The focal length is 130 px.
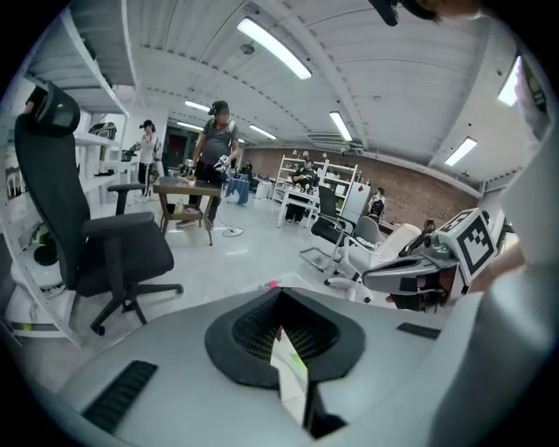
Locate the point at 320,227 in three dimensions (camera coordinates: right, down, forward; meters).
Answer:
(0.473, 0.067, 1.766)

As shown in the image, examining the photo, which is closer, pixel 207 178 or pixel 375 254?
pixel 375 254

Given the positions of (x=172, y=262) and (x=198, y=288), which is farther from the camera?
(x=198, y=288)

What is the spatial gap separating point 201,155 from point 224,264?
1497 mm

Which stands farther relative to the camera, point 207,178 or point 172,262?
point 207,178

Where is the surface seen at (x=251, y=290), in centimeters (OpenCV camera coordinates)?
(-19.7, 39.2, 70.2)

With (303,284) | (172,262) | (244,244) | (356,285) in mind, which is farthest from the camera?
(244,244)

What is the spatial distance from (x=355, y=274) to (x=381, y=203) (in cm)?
256.5

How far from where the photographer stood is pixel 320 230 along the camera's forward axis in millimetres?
1714

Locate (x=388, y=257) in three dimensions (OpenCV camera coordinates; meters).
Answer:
(0.933, 0.323, 1.007)

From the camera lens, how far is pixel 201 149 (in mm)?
1519

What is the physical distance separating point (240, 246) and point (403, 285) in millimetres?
1804

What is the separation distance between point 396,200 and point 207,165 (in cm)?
503.1

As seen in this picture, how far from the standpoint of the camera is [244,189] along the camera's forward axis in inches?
151.74

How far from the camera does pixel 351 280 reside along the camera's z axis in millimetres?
1285

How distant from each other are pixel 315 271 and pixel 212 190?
60.76 inches

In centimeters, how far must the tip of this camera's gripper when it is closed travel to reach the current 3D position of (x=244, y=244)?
181.9

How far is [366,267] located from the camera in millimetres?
994

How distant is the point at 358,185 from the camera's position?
388.7 centimetres

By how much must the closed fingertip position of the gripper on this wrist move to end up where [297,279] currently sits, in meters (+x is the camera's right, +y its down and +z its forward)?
(0.080, 0.367, 0.812)

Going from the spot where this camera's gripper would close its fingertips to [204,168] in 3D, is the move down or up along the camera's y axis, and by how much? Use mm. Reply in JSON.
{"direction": "up", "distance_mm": 804}

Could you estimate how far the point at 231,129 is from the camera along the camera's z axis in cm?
148.4

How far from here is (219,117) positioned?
131.4 centimetres

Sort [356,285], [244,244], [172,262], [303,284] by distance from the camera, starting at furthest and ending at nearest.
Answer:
[244,244] > [356,285] > [303,284] > [172,262]

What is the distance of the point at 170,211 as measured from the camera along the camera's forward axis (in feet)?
3.841

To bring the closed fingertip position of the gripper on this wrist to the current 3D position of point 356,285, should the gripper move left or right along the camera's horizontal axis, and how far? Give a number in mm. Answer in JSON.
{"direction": "right", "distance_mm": 757}

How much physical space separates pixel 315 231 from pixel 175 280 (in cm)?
159.6
